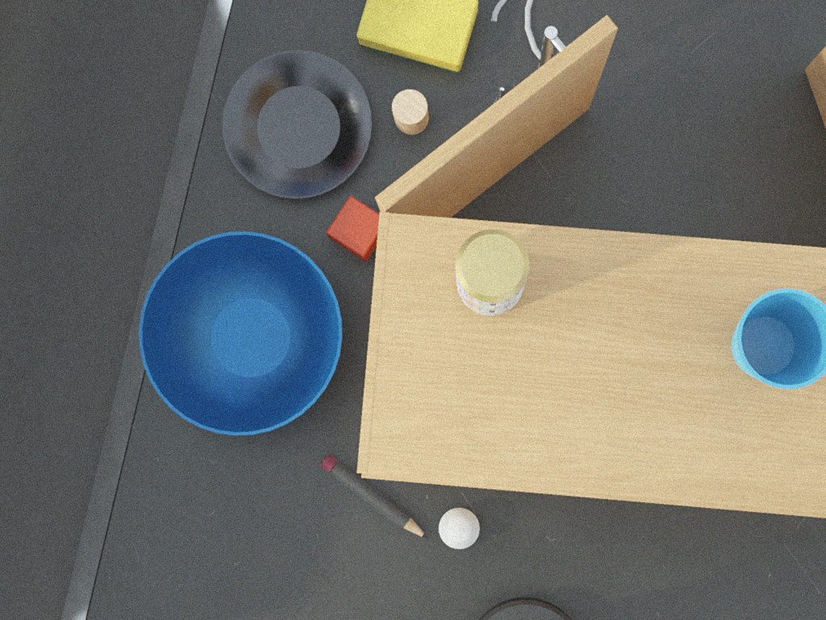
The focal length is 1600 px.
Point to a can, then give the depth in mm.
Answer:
(491, 271), 1145 mm

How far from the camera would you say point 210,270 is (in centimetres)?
158.6

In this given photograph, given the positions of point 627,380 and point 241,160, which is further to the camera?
point 241,160

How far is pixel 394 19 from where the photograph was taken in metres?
1.590

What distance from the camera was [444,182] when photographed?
1372mm

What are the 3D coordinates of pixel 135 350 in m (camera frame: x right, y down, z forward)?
(-0.420, 0.062, 2.429)

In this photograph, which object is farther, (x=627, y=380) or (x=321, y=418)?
(x=321, y=418)

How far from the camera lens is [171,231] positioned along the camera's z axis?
2441 mm

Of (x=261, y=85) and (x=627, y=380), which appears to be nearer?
(x=627, y=380)

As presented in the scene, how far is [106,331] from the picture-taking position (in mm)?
2286

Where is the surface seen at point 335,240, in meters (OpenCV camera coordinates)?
(-0.077, -0.069, 1.584)

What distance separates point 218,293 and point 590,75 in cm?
44.2

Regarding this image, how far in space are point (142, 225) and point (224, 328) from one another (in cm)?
79.4

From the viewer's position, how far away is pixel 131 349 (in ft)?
7.971

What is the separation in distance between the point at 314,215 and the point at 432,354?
38.2 centimetres

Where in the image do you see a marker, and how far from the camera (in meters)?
[370,495], 1.578 meters

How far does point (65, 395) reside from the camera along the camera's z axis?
2139mm

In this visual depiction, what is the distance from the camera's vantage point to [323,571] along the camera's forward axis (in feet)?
5.210

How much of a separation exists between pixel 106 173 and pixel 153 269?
360 mm
